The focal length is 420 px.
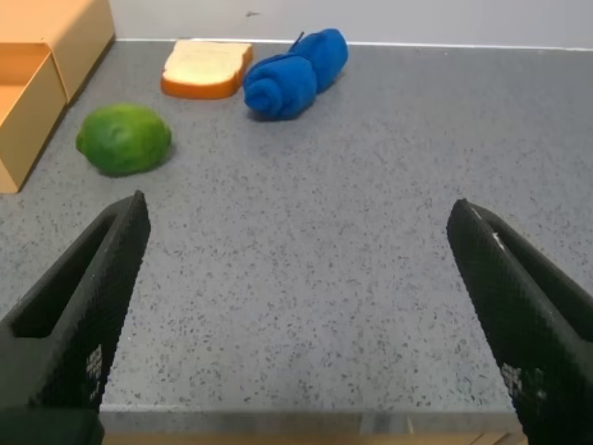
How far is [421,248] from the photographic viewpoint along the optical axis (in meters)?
0.350

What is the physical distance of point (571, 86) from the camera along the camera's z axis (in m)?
0.580

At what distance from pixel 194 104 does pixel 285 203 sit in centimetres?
20.6

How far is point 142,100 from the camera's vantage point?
49.8 cm

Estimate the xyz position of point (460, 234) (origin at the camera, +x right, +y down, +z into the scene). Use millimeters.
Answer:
(46, 3, 120)

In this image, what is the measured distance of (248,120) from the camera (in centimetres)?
47.6

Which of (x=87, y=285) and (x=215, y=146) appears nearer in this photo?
(x=87, y=285)

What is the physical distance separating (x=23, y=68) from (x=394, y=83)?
0.454 m

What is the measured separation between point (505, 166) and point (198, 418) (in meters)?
0.377

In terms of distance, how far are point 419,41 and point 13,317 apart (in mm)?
694

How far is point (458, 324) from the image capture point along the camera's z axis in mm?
300

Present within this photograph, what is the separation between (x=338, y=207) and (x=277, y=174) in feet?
0.235

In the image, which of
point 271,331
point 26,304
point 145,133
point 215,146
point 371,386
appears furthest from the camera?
point 215,146

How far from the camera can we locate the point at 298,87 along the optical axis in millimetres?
458

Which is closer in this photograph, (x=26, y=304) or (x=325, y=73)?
(x=26, y=304)

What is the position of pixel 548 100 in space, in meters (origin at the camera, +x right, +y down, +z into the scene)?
(0.319, -0.155, 0.550)

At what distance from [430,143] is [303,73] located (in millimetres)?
158

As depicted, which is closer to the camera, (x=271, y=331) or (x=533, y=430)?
(x=533, y=430)

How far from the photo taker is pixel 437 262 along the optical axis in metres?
0.340

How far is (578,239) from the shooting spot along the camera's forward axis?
0.369 metres

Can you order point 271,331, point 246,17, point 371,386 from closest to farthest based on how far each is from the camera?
point 371,386 < point 271,331 < point 246,17

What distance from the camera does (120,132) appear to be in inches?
14.23

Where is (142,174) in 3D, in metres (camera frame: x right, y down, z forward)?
(-0.151, -0.047, 0.397)
